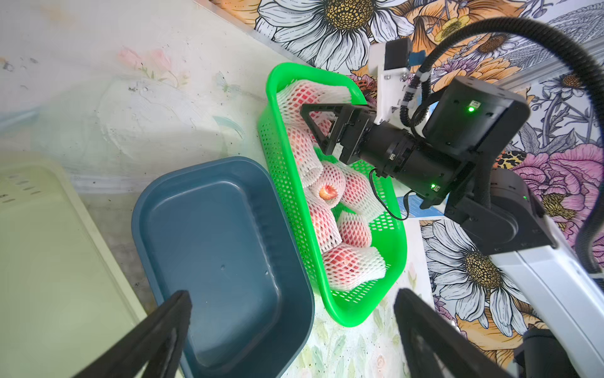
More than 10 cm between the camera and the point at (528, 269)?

yes

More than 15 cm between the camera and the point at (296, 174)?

yes

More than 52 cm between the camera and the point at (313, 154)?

no

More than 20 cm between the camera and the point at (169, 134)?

yes

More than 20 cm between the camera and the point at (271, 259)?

yes

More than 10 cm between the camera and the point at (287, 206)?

yes

